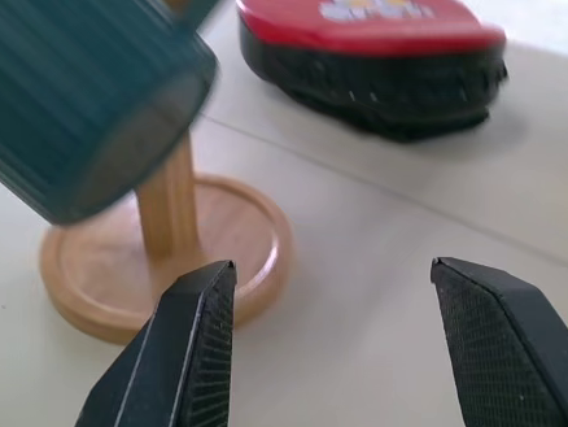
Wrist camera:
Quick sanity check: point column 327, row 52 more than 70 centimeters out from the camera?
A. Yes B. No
B. No
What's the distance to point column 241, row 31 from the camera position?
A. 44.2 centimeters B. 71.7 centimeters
A. 44.2 centimeters
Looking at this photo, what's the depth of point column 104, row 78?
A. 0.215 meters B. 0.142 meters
B. 0.142 meters
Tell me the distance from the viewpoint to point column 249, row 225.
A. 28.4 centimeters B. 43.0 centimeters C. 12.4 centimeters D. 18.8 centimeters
A. 28.4 centimeters
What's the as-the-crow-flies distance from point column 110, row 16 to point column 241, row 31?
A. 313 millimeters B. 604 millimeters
A. 313 millimeters
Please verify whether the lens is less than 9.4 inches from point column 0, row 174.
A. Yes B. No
A. Yes
